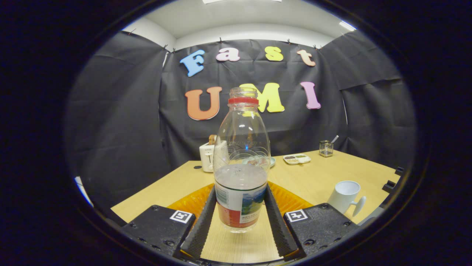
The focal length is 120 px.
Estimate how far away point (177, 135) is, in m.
0.936
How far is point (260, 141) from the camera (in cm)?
10.8
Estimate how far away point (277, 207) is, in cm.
8.6
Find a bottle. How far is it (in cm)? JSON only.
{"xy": [241, 152], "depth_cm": 10.4}
